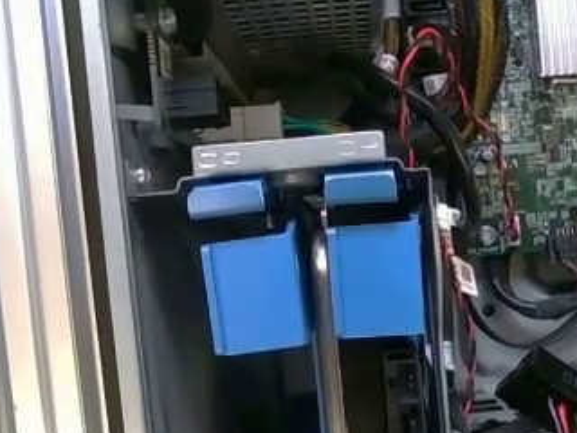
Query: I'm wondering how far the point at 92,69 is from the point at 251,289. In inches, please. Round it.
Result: 2 inches
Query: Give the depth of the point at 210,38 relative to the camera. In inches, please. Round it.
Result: 8 inches
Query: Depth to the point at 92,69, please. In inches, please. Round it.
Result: 6 inches
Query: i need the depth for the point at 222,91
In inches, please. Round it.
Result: 8 inches
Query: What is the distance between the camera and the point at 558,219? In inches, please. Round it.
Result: 11 inches
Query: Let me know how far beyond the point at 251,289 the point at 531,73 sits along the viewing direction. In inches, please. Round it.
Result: 5 inches
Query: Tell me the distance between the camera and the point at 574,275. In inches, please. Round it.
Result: 11 inches
